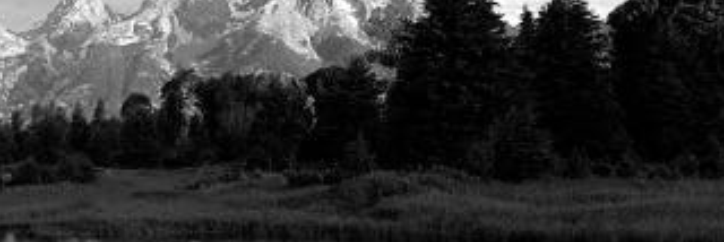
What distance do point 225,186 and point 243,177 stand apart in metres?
6.57

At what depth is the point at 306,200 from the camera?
52.0m

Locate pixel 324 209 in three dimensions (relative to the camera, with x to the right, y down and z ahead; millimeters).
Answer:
(-1741, 4057, 48012)

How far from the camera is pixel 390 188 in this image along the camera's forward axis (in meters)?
47.7

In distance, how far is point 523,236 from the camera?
3581 centimetres

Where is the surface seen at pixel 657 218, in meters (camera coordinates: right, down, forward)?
(9.20, 3.13, 34.85)

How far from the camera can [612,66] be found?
7601 centimetres

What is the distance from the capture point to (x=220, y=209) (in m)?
52.2

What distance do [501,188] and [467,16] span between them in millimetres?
18767

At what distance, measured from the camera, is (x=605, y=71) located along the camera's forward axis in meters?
67.1

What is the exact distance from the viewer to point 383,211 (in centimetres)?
4405

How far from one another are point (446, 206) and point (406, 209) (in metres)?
1.89

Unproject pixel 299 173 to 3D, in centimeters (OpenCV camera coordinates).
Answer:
(-373, 310, 6216)

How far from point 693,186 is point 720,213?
10.5 metres

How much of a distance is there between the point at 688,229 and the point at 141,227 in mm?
25144

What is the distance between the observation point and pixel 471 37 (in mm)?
63342

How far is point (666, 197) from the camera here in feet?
129
